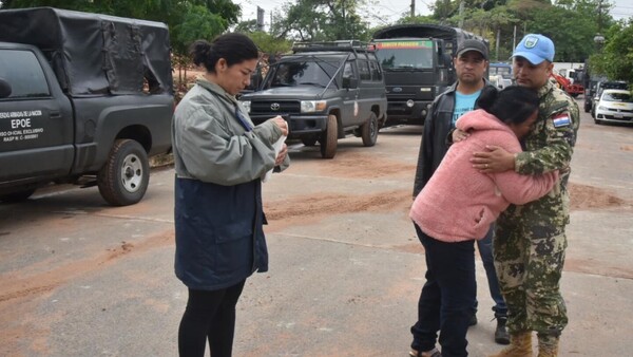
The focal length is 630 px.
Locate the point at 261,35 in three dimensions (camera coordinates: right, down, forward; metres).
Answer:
(-2.64, -6.82, 29.98)

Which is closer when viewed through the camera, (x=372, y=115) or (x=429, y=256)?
(x=429, y=256)

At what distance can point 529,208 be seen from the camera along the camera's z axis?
3.15 m

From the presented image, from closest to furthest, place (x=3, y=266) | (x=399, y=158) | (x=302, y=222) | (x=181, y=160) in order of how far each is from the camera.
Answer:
(x=181, y=160)
(x=3, y=266)
(x=302, y=222)
(x=399, y=158)

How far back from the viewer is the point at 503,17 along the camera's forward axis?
57312mm

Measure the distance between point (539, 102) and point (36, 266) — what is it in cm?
432

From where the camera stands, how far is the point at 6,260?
218 inches

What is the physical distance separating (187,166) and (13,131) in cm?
426

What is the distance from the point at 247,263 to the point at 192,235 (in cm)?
29

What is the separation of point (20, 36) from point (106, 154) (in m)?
1.56

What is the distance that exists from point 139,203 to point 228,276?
18.0 ft

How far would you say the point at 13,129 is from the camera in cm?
608

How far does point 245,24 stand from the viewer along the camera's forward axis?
35188mm

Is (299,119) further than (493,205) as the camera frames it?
Yes

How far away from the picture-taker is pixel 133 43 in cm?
789

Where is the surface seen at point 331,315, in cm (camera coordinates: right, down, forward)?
(11, 94, 433)

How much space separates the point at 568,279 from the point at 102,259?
398cm

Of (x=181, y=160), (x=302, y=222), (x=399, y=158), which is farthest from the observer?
(x=399, y=158)

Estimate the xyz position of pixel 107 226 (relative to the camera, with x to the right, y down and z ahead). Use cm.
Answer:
(-223, 51, 669)

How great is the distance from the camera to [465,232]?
290cm

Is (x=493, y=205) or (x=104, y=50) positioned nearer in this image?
(x=493, y=205)

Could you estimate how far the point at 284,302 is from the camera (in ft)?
15.0

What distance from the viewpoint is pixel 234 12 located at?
14586mm
